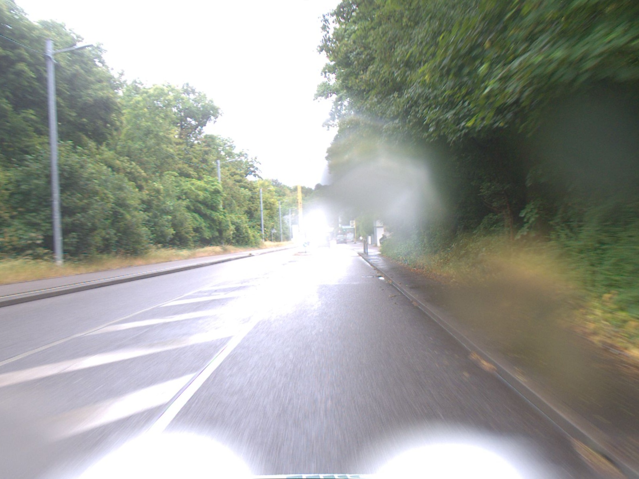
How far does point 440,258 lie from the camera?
2377 cm

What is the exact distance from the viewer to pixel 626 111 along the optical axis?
10878 millimetres

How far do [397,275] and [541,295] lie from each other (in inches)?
447

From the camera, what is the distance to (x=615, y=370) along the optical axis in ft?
22.5

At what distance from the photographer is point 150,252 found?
39528 mm

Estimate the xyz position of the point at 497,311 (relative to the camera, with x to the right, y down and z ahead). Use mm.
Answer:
(3291, 1272, 12019)

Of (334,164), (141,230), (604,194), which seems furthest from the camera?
(334,164)

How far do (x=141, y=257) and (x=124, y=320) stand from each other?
2469 centimetres

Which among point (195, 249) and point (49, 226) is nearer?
point (49, 226)

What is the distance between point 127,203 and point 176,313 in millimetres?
22206

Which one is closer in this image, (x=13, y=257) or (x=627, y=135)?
(x=627, y=135)

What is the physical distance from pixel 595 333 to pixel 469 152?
10.8m

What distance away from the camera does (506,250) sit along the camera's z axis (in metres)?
17.8

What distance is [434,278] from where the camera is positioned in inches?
816

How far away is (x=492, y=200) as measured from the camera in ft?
60.9

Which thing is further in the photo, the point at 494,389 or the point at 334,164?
the point at 334,164

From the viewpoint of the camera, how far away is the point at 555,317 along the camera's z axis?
10.1 meters

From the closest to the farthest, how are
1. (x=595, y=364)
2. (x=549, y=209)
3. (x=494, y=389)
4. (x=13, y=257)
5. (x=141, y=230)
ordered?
(x=494, y=389), (x=595, y=364), (x=549, y=209), (x=13, y=257), (x=141, y=230)

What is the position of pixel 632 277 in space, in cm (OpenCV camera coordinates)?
(479, 55, 999)

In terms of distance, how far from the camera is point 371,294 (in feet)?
57.9

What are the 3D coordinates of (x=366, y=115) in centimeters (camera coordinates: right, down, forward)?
(152, -386, 2101)

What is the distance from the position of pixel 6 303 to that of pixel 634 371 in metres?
12.2

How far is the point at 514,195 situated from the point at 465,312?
309 inches
